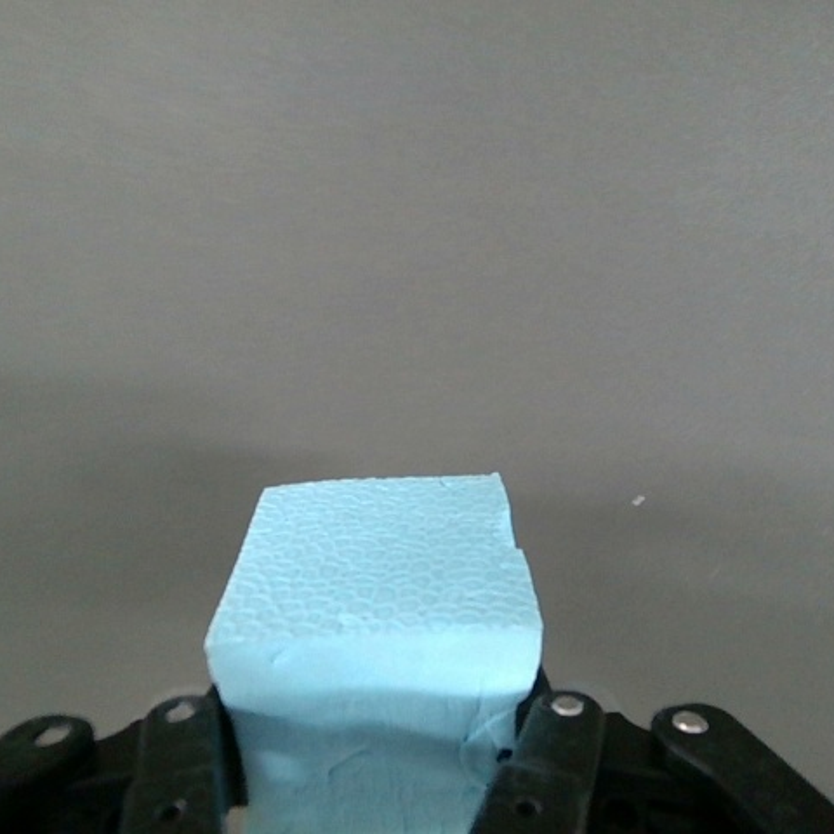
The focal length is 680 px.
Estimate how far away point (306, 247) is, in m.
0.289
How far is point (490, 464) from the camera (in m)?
0.307
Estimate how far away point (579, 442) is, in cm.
30.4
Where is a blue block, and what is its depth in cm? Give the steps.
Location: (372, 643)
Endpoints: (209, 663), (539, 651)
Span in the image = sqrt((539 - 209)^2 + (663 - 651)^2) = 330 px
Real span: about 5.8 cm
Distance from the camera = focal length * real span / span in the image = 680 * 5.8 / 330 = 12.0 cm
